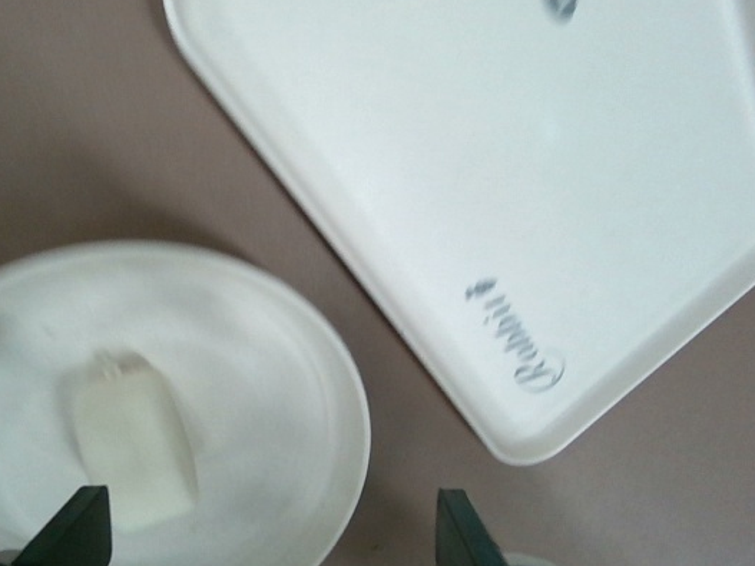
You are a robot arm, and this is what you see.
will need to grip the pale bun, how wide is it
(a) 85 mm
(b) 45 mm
b
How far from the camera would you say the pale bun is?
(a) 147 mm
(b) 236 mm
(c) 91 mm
b
